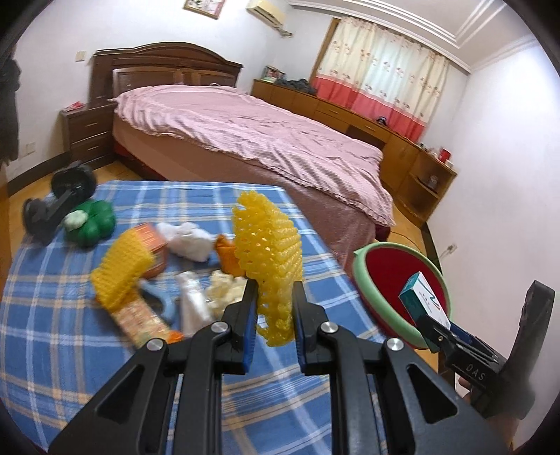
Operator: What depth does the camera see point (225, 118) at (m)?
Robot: About 1.239 metres from the camera.
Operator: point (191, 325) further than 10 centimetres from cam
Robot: Yes
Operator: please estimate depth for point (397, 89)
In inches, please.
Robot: Its depth is about 91.5 inches.
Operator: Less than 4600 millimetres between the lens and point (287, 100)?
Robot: Yes
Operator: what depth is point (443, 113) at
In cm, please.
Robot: That's 209.5 centimetres.
